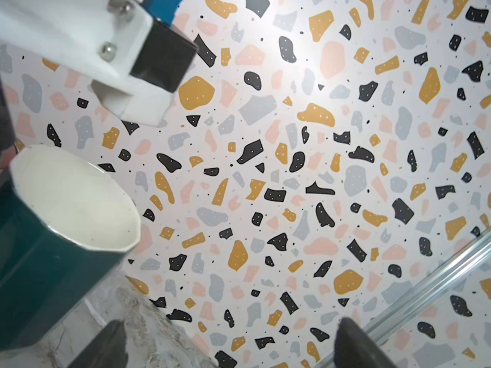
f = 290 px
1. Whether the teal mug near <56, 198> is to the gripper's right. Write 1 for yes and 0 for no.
0
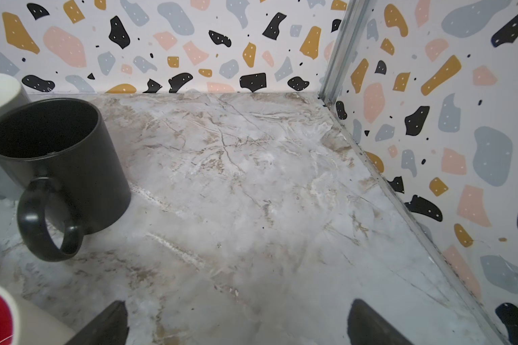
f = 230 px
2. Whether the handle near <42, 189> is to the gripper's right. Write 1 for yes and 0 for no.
0
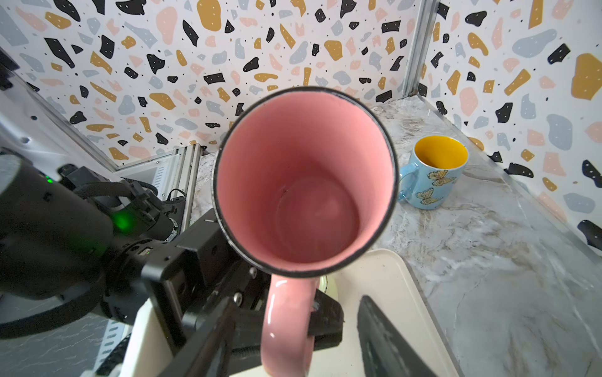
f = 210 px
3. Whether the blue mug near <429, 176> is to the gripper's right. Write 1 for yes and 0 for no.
1
